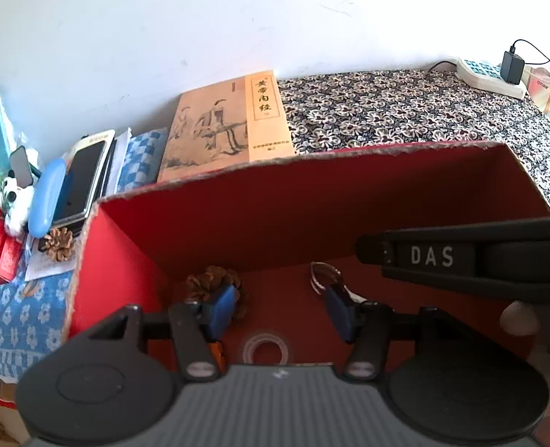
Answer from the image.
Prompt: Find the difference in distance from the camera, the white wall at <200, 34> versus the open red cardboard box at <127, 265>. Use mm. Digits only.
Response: 194

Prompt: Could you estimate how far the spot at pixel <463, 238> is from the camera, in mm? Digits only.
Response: 57

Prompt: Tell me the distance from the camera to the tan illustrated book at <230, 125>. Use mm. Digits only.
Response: 363

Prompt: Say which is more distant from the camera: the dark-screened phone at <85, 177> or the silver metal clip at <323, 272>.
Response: dark-screened phone

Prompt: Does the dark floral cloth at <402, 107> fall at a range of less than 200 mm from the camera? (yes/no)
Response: no

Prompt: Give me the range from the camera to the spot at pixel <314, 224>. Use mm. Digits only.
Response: 193

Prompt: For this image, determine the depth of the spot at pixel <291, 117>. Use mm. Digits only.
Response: 378

